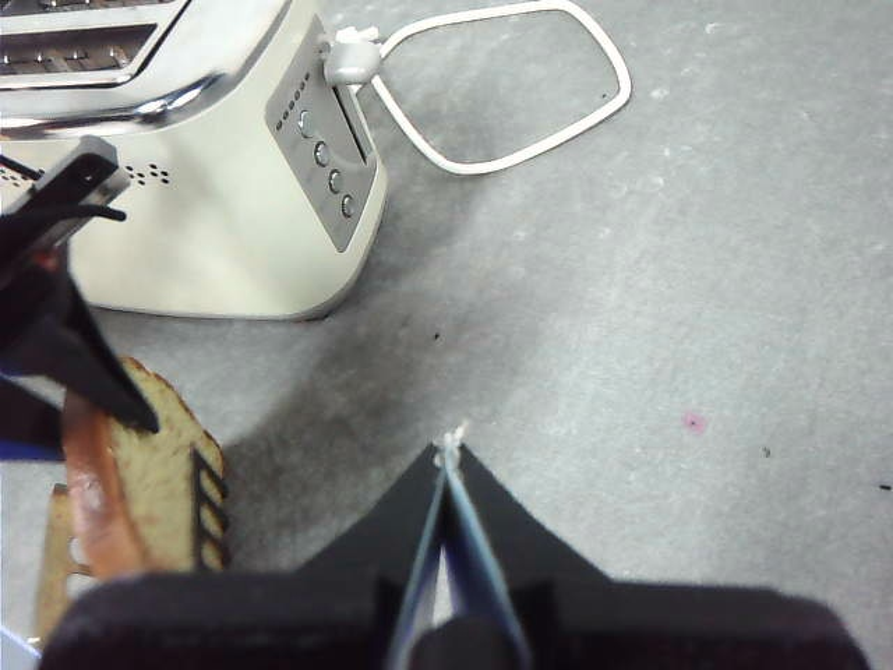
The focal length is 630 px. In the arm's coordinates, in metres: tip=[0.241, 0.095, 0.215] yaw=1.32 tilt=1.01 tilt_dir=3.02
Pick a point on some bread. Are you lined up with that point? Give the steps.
Bread: at (141, 462)
Spot straight below the gripper: (536, 643)
Error right in the image ≈ -0.160 m
Error up in the image ≈ 0.057 m
Image right, in the arm's axes = (cos(yaw), sin(yaw)) = (cos(1.32), sin(1.32)) = (0.248, 0.969)
Image up, in the arm's axes = (-sin(yaw), cos(yaw)) = (-0.969, 0.248)
Move = error right × image right + error up × image up = -0.160 × (0.248, 0.969) + 0.057 × (-0.969, 0.248) = (-0.095, -0.141) m
Goal = tip + move = (0.241, 0.095) + (-0.095, -0.141) = (0.146, -0.046) m
Distance to move = √((-0.095)² + (-0.141)²) = 0.170 m
Lined up (within 0.02 m)? 0.170 ≥ 0.02, so no
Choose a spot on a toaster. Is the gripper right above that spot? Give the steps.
Toaster: at (211, 210)
Spot straight below the gripper: (536, 643)
Error right in the image ≈ -0.145 m
Error up in the image ≈ 0.184 m
Image right, in the arm's axes = (cos(yaw), sin(yaw)) = (cos(1.32), sin(1.32)) = (0.248, 0.969)
Image up, in the arm's axes = (-sin(yaw), cos(yaw)) = (-0.969, 0.248)
Move = error right × image right + error up × image up = -0.145 × (0.248, 0.969) + 0.184 × (-0.969, 0.248) = (-0.214, -0.095) m
Goal = tip + move = (0.241, 0.095) + (-0.214, -0.095) = (0.027, 0.000) m
Distance to move = √((-0.214)² + (-0.095)²) = 0.234 m
Lined up (within 0.02 m)? 0.234 ≥ 0.02, so no
